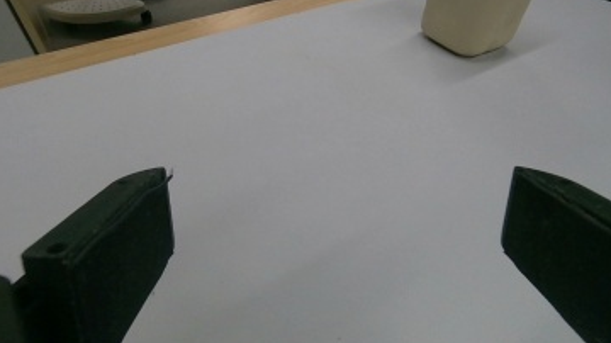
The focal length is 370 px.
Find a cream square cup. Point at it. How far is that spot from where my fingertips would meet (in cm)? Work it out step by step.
Where the fingertips would meet: at (330, 185), depth ≈ 11.4 cm
Cream square cup: at (477, 0), depth ≈ 34.1 cm
Ahead = object depth − fingertip depth = 34.1 − 11.4 = 22.7 cm
Right of the fingertips ≈ 15.7 cm
Down from the fingertips ≈ -15.7 cm
Straight-line distance = √(ahead² + right² + down²) = √(22.7² + 15.7² + (-15.7)²) = 31.8 cm
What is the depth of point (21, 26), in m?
1.159
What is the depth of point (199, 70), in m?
0.362
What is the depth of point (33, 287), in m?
0.059
